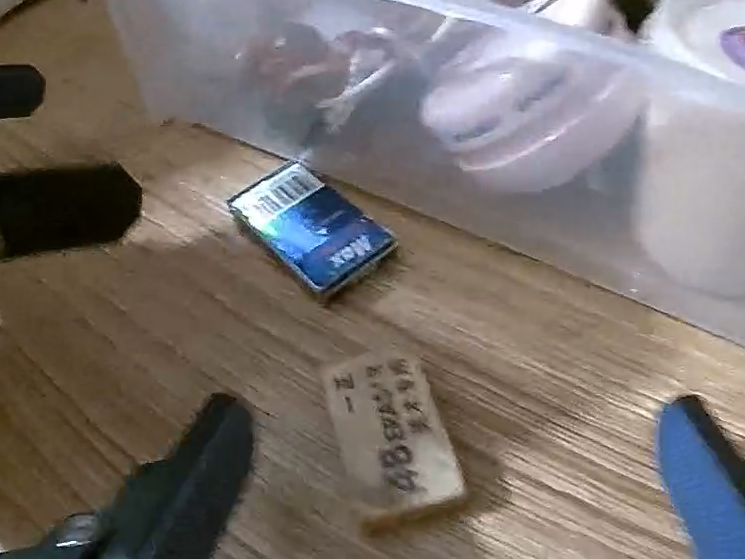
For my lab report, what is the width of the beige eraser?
About 2.3 centimeters, judging by the image.
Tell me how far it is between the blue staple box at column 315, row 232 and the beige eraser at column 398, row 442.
Around 6.9 centimeters, point to point.
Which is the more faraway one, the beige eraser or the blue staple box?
I think the blue staple box.
